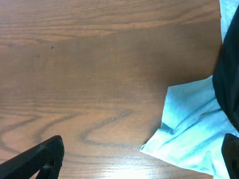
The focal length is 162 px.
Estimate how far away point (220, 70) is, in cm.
29.0
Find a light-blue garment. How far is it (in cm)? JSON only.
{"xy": [192, 123], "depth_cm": 28.1}
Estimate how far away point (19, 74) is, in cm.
37.2
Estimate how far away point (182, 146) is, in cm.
27.4
